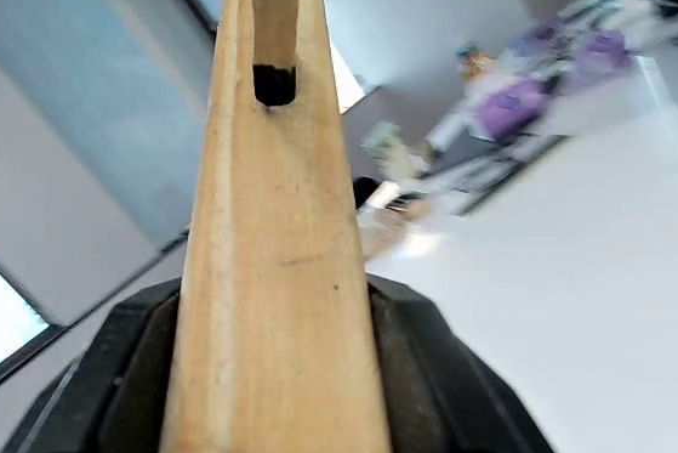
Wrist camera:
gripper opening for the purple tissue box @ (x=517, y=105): 7.9 cm.
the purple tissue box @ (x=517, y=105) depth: 71.5 cm.
